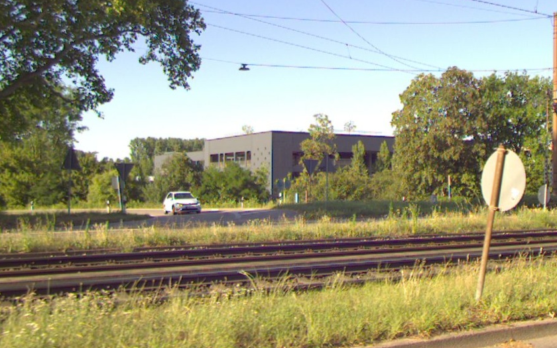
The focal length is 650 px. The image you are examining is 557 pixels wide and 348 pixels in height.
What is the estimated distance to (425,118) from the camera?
56685 millimetres

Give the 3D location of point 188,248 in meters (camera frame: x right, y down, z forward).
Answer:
(-1.65, 1.33, 12.22)

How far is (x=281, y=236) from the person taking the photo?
46.0ft

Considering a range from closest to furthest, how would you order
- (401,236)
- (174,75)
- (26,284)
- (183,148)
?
1. (26,284)
2. (401,236)
3. (174,75)
4. (183,148)

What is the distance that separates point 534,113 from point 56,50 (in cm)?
4188

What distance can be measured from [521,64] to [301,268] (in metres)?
55.1

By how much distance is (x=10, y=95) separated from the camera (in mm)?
31906

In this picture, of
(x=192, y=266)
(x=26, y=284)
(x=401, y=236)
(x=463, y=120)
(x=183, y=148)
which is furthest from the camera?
(x=183, y=148)

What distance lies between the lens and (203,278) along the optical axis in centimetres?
908

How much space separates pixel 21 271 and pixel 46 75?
25755mm

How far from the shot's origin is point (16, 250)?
37.6 feet

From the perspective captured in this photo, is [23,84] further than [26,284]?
Yes

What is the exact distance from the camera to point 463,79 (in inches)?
2217

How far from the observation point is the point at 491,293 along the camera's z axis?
6522 millimetres

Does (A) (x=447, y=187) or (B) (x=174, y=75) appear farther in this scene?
(A) (x=447, y=187)

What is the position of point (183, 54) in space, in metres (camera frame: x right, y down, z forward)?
(-4.59, -5.61, 31.95)

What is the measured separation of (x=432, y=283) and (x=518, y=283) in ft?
3.09

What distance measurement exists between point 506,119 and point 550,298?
5728 centimetres

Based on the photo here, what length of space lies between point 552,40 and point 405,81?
830 inches

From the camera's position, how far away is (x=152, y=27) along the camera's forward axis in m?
27.8

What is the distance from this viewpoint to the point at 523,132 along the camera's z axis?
186 ft

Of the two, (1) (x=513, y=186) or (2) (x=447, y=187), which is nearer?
(1) (x=513, y=186)

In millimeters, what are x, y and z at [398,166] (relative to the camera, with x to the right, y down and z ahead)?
(10741, -683, 57799)
